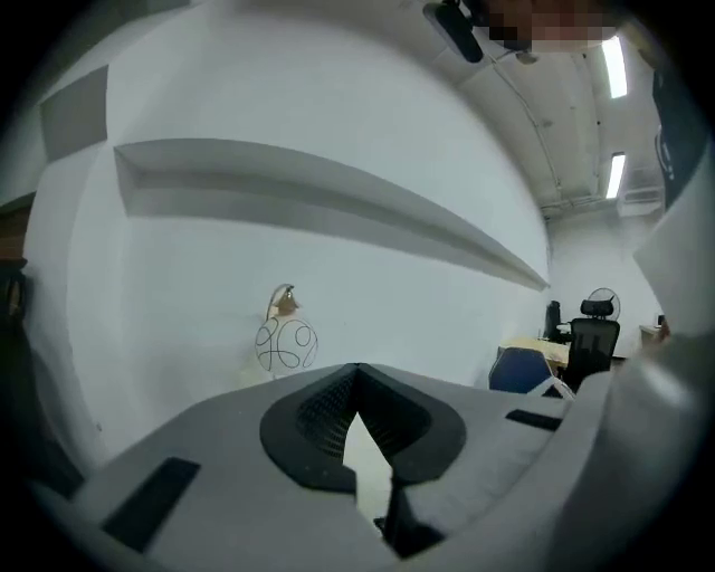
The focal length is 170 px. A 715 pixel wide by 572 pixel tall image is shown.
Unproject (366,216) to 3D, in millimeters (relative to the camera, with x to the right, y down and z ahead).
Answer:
(38, -256, 613)

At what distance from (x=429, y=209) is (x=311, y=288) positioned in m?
0.521

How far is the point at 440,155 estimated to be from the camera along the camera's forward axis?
56.5 cm

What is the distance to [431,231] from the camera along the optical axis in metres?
0.776

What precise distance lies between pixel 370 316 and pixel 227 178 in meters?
0.674

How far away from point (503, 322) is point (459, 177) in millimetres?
1380

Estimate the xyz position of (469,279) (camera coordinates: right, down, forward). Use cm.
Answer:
(70.6, -2.3, 94.0)

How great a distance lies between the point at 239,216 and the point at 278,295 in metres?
0.269

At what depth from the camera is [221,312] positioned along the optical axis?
0.404 meters

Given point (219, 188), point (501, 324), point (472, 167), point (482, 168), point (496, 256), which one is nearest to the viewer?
point (219, 188)

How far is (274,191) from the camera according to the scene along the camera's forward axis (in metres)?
0.464

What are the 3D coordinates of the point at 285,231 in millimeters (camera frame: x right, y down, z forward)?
(-221, -161, 487)

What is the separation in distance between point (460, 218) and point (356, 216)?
1.415ft

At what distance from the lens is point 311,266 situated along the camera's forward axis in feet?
1.716

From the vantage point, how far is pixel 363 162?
403mm

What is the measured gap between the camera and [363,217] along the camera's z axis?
1.990 feet

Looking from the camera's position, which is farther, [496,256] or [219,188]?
[496,256]

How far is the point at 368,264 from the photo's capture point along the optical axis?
0.614m

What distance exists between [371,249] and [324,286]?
225 mm

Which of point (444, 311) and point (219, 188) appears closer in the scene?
point (219, 188)

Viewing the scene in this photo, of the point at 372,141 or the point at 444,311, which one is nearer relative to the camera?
the point at 372,141

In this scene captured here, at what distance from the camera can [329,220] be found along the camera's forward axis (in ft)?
1.800

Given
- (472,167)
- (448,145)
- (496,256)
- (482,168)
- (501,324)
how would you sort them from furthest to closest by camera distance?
(501,324) → (496,256) → (482,168) → (472,167) → (448,145)
